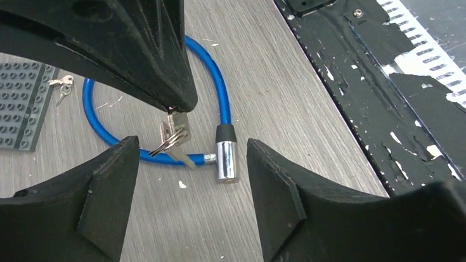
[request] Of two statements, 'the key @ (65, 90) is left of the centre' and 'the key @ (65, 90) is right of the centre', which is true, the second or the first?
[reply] the first
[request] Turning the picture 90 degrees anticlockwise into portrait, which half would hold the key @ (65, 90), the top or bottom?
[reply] bottom
